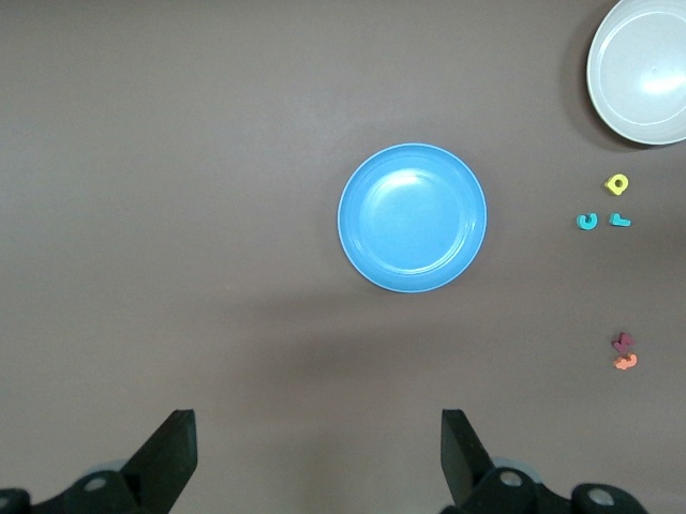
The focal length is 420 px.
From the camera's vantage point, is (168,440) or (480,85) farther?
(480,85)

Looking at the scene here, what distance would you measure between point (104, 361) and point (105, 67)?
40.6 cm

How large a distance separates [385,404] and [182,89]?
0.521 meters

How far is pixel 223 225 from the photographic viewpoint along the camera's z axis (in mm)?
572

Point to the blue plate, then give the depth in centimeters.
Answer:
[411, 218], 56.5 centimeters

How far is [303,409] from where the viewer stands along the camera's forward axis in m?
0.613

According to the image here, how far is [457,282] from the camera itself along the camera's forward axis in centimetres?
58.5

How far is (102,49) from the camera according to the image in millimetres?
537

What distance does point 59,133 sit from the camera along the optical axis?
0.552 meters

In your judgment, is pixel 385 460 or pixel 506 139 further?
pixel 385 460

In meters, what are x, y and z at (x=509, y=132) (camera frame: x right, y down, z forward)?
(0.220, -0.174, 0.556)

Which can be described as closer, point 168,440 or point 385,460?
point 168,440

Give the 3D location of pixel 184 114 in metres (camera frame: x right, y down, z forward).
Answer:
(-0.215, -0.196, 0.549)

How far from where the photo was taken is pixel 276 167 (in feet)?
1.839

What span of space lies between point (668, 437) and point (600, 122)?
0.480 m

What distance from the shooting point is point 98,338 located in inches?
23.44

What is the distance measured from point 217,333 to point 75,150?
31.4 cm

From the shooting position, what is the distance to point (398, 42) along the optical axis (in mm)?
537
